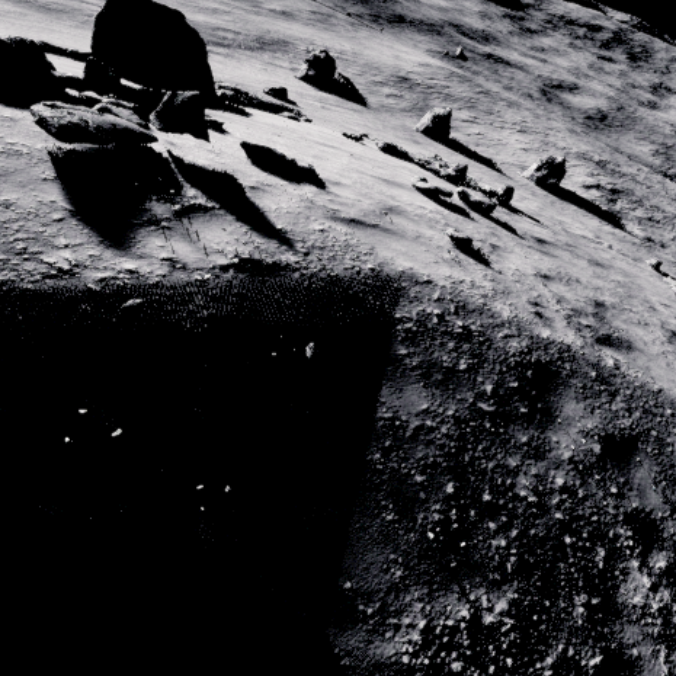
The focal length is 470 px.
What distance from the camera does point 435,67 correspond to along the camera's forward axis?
59.1 metres

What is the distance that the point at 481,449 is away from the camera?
4.16m

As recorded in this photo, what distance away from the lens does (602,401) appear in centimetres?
524

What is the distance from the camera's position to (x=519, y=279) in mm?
7275

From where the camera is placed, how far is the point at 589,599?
139 inches

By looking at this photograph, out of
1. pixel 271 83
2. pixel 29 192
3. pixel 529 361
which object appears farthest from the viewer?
pixel 271 83

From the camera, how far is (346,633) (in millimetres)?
2870

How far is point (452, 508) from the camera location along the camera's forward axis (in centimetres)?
368

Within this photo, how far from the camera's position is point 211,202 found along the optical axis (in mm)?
5053

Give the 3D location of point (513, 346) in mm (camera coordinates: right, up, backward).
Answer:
(2054, -94, -5296)

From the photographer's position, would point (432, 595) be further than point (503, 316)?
No

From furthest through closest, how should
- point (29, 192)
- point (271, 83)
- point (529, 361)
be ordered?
point (271, 83) → point (529, 361) → point (29, 192)

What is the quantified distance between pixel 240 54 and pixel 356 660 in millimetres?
44543

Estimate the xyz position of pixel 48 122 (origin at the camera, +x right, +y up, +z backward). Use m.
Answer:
(-2.60, 1.95, -4.30)

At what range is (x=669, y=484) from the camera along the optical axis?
4745mm

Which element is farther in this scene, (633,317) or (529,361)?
(633,317)

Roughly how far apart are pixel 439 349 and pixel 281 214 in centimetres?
242

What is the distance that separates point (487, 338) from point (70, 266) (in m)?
4.08

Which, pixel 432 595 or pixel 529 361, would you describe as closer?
pixel 432 595

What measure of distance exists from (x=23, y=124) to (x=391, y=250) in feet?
13.8

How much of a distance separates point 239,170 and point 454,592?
5.55m

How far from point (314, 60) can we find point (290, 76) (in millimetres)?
2443

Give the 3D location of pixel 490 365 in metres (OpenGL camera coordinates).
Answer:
(1.66, -0.29, -4.94)
